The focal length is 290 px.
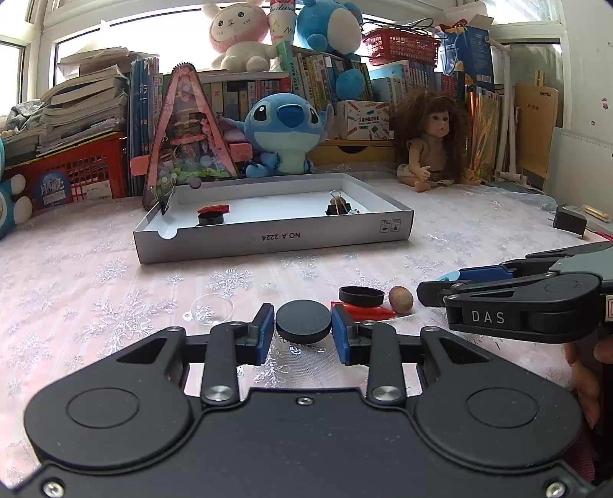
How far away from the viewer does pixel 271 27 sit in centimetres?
56.8

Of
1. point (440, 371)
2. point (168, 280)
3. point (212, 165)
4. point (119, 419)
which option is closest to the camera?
point (119, 419)

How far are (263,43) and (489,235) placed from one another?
0.666m

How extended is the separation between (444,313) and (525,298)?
10.8 cm

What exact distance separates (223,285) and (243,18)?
0.668m

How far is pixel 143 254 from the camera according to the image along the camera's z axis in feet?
0.843

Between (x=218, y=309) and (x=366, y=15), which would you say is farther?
(x=366, y=15)

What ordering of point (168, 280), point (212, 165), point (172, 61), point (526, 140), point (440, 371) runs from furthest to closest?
1. point (526, 140)
2. point (172, 61)
3. point (212, 165)
4. point (168, 280)
5. point (440, 371)

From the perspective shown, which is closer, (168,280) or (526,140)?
(168,280)

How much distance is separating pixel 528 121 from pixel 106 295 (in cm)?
107.0

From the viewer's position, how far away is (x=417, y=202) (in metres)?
0.473

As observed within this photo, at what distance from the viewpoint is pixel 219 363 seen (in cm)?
7.3

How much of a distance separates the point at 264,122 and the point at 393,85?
385 mm

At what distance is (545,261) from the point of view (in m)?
0.151

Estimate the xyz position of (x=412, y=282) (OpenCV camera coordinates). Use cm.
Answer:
(9.8, 3.7, 24.4)

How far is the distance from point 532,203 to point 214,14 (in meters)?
0.919

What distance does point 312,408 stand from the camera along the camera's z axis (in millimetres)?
56

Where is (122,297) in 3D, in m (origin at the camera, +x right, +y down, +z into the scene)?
(-0.157, 0.049, 0.208)

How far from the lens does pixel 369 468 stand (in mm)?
38

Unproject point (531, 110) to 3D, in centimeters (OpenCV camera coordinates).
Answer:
(70.9, -41.0, 60.7)

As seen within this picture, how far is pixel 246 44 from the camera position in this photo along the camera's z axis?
56.8 centimetres

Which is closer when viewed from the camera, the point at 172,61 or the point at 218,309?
the point at 218,309

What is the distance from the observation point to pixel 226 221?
37.6 centimetres
